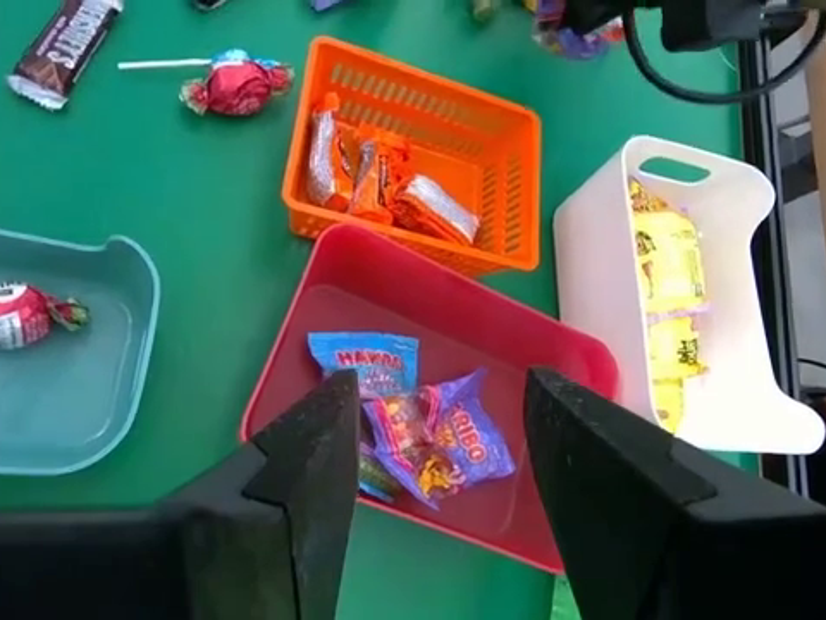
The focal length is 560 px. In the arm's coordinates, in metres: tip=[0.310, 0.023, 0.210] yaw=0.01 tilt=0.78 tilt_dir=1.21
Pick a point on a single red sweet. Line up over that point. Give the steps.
Single red sweet: at (4, 317)
Going straight down, the gripper lands at: (272, 474)
Error right in the image ~ -0.130 m
Error up in the image ~ 0.063 m
Image right, in the arm's axes = (cos(yaw), sin(yaw)) = (cos(0.01), sin(0.01)) = (1.000, 0.010)
Image up, in the arm's axes = (-sin(yaw), cos(yaw)) = (-0.010, 1.000)
Move = error right * image right + error up * image up = -0.130 * (1.000, 0.010) + 0.063 * (-0.010, 1.000) = (-0.131, 0.062) m
New position = tip + move = (0.310, 0.023) + (-0.131, 0.062) = (0.179, 0.085) m
Distance to move = sqrt((-0.131)**2 + 0.062**2) = 0.145 m
Already lined up (within 0.02 m)? 0.145 >= 0.02, so no
